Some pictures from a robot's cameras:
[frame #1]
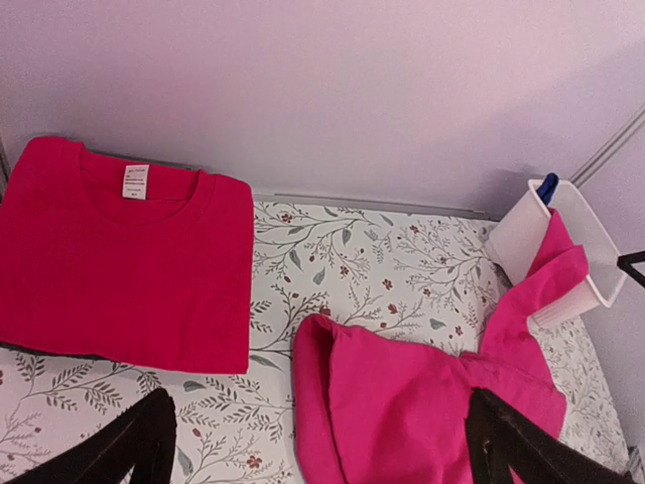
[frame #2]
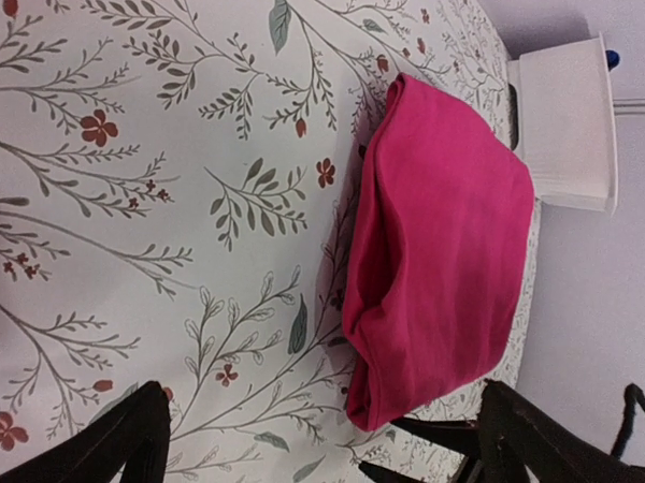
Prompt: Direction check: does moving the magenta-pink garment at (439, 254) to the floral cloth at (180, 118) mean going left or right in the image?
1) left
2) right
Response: 1

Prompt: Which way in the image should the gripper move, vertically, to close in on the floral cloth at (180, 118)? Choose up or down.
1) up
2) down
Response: 1

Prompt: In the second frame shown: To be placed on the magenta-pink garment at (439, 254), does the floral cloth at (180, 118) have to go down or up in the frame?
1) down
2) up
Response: 1

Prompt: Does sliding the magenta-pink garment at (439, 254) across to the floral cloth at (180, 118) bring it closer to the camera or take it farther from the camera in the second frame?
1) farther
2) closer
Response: 2

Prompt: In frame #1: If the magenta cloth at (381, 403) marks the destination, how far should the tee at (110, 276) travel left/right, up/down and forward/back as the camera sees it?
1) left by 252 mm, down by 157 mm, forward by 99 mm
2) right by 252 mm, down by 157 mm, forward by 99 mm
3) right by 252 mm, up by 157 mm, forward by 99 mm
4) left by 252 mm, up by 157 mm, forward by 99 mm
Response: 2

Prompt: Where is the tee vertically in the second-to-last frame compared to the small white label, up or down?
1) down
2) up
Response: 1

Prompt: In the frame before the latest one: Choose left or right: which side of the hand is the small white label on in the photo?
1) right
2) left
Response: 2

